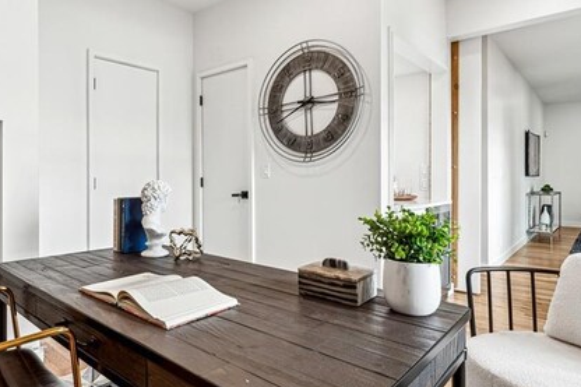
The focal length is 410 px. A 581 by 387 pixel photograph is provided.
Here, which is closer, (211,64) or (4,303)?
(4,303)

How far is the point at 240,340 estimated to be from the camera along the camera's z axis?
37.6 inches

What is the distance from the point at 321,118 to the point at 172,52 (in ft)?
5.48

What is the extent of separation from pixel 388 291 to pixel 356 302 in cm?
10

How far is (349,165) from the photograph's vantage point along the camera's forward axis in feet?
9.88

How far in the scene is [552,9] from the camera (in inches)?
138

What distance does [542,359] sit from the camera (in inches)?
59.0

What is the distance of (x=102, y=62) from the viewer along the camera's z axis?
3176 mm

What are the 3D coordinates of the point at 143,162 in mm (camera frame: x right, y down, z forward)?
(-1312, -273, 3510)

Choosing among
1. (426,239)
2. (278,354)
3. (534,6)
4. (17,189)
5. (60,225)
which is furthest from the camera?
(534,6)

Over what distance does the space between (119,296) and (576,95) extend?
978 cm

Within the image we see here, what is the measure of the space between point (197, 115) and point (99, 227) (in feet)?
4.76

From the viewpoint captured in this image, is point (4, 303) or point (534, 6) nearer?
point (4, 303)

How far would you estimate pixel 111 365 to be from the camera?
3.28 ft

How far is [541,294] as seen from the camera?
4205 mm

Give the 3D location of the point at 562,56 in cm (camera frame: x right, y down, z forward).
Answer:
(347, -178, 599)

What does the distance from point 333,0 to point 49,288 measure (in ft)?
8.89

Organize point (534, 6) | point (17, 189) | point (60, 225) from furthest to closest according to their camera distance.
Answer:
point (534, 6), point (60, 225), point (17, 189)

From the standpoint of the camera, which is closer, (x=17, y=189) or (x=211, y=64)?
(x=17, y=189)

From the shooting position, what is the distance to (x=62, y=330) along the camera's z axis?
3.33ft

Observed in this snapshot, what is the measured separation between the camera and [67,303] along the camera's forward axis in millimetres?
1142

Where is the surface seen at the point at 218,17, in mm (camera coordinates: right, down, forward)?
(-684, -1637, 3798)

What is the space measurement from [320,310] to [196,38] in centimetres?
351
